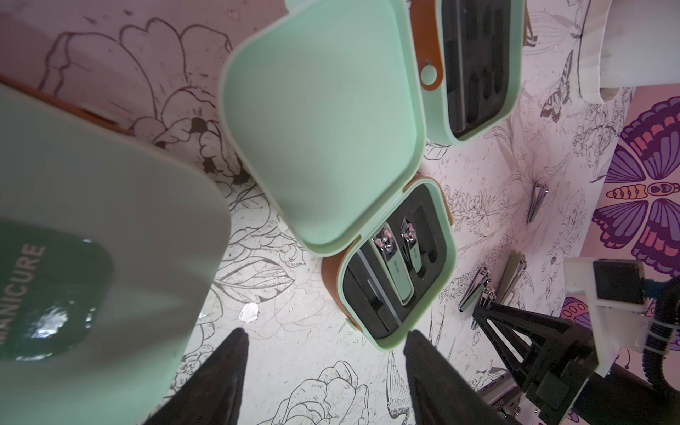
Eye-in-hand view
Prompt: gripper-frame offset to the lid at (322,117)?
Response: left: 0.3 cm, up: 7.3 cm, forward: 5.7 cm

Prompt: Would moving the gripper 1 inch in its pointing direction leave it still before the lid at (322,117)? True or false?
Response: true

